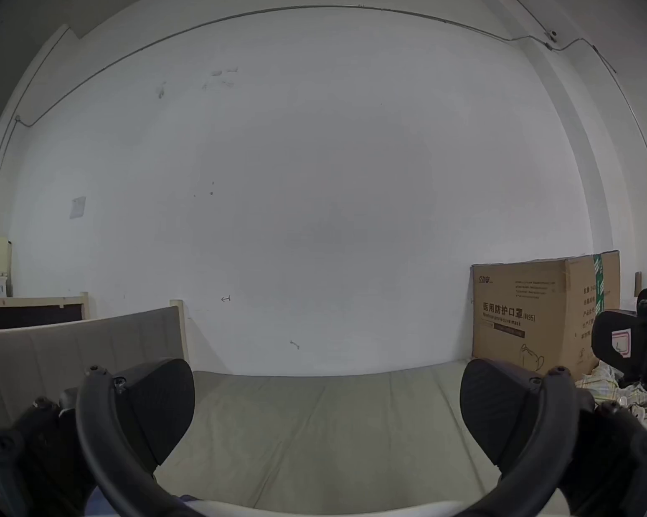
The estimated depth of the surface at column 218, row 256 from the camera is 111 centimeters.
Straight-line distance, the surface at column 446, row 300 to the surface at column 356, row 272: 48 centimeters.
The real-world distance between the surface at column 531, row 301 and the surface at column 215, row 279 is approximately 138 centimeters.
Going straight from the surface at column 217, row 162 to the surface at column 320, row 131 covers 58 centimeters.
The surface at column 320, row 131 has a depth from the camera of 113 centimeters.
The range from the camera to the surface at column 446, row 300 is 108 centimeters.
